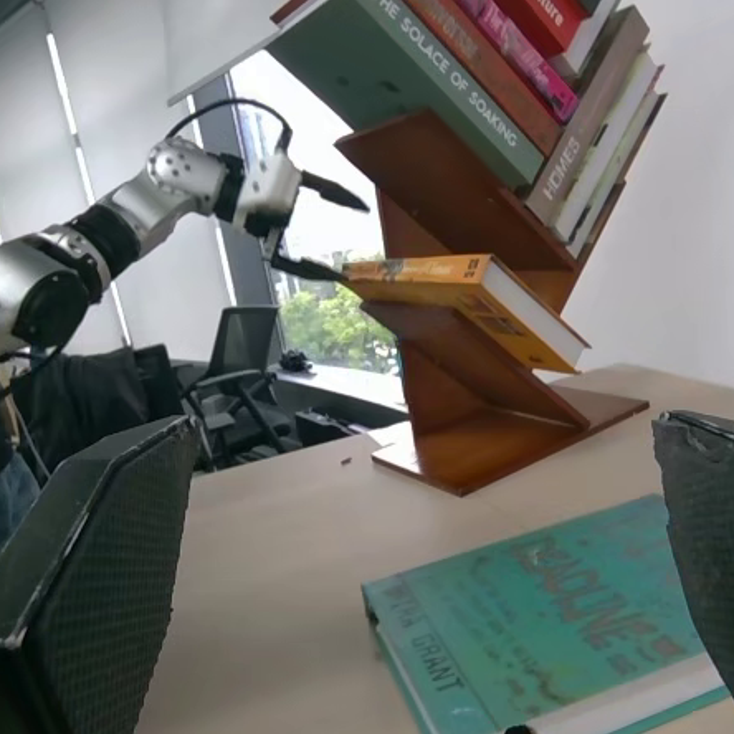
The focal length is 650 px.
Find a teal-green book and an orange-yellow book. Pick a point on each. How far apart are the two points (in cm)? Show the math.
Teal-green book: pixel (546, 647), depth ≈ 34.7 cm
Orange-yellow book: pixel (471, 285), depth ≈ 50.7 cm
Difference in the image plane ≈ 21.5 cm
Depth difference = 50.7 − 34.7 = 16.0 cm
Total distance = √(difference in the image plane² + depth difference²) = √(21.5² + 16.0²) = 26.8 cm
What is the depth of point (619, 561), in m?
0.414
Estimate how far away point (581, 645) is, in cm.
34.2
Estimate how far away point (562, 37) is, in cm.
55.1
